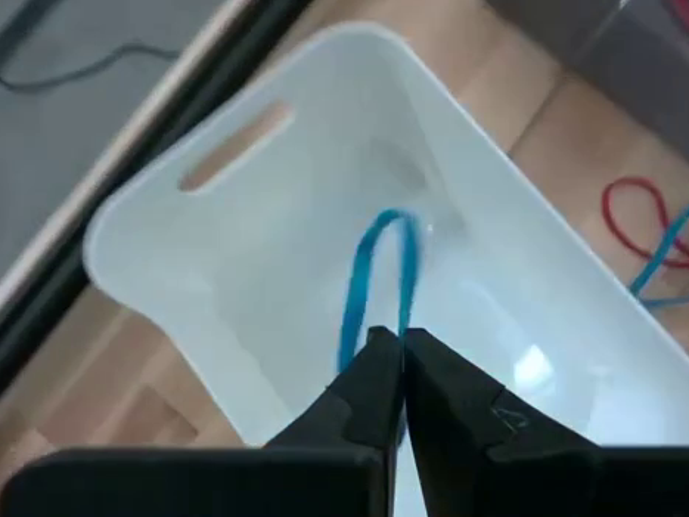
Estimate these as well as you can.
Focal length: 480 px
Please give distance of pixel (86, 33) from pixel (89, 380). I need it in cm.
The distance is about 107.8 centimetres.

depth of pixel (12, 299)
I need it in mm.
Looks like 247 millimetres.

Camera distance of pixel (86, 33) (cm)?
About 106.3 centimetres.

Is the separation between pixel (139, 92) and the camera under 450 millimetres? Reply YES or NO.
NO

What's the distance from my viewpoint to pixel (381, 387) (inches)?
Looks like 3.0 inches.

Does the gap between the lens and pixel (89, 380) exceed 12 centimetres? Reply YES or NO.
YES

